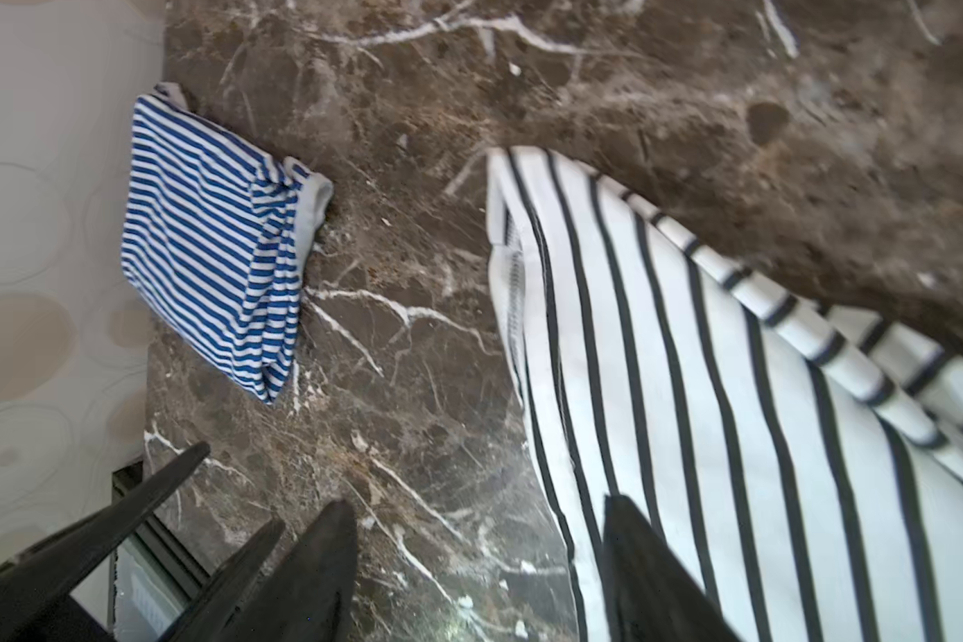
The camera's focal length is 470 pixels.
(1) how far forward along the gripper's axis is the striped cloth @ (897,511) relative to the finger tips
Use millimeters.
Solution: 50 mm
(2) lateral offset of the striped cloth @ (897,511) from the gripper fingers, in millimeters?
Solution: right by 149 mm
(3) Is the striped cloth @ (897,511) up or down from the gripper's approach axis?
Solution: down
